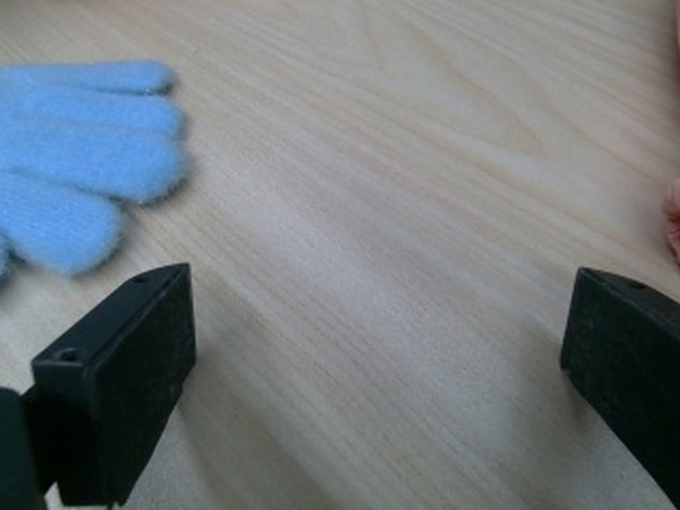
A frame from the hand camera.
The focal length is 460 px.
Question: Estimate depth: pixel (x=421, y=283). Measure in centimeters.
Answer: 11.1 cm

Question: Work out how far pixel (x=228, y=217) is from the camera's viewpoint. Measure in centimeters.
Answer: 11.9 cm

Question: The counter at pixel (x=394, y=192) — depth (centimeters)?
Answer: 12.4 cm

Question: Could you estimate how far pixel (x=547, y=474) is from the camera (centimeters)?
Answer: 9.1 cm

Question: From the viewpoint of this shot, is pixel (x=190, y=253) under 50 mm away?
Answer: No

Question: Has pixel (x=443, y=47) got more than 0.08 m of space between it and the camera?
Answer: Yes

